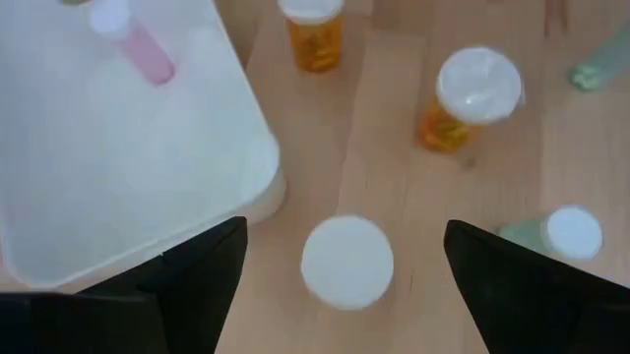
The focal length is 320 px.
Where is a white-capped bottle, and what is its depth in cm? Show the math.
Pixel: (346, 263)
Edges: (346, 215), (346, 310)
Size in pixels = 310 - 215 = 95 px
Actual size ~ 4.5 cm
Depth = focal length * actual size / size in pixels = 320 * 4.5 / 95 = 15.2 cm
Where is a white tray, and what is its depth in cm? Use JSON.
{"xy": [119, 156], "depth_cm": 24.2}
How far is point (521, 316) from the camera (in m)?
0.071
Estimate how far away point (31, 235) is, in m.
0.161
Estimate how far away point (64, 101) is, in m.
0.235
